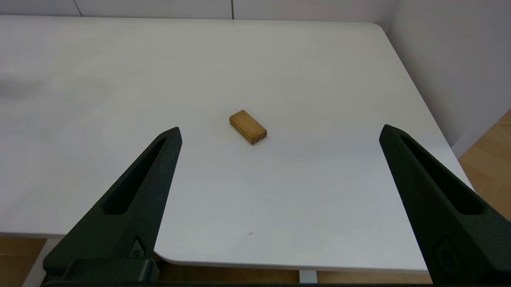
How wide do my fingers need to spread to hold the block?

0.032 m

distance camera the block

0.398 m

